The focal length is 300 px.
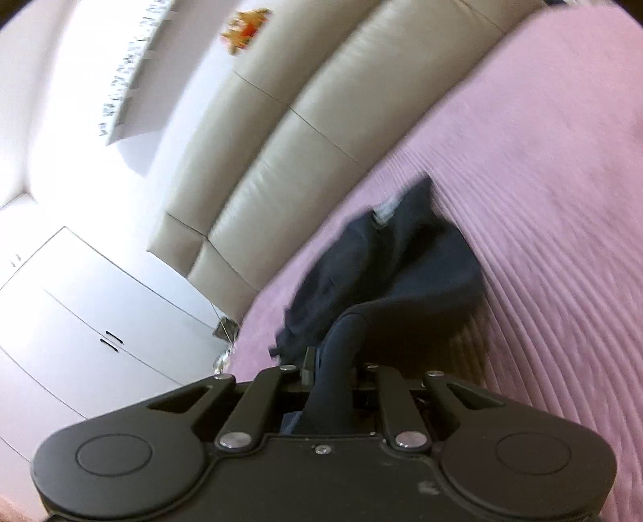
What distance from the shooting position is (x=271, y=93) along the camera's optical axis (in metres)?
0.83

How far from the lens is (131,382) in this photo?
129.5 cm

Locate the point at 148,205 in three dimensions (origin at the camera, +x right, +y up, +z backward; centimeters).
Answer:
(-95.3, 39.4, -134.5)

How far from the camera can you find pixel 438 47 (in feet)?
2.06

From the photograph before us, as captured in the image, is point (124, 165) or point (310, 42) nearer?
point (310, 42)

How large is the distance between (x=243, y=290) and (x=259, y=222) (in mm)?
329

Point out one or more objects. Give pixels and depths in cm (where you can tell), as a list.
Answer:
- bedspread [563, 201]
- headboard [281, 133]: 89.0 cm

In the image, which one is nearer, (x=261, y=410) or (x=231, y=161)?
(x=261, y=410)

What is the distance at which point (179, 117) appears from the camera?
3.433 ft

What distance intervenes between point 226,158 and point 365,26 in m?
0.66

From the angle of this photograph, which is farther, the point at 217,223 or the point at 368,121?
the point at 217,223

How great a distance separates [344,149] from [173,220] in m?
0.78

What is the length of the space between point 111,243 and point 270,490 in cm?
202.2

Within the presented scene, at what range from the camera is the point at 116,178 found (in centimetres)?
124.8

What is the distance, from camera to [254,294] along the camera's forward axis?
124.3 cm

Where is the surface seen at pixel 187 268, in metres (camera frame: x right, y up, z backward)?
(-0.641, 0.053, -1.261)

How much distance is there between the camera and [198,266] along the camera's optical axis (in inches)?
48.56

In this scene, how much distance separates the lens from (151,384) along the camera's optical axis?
1.38 meters
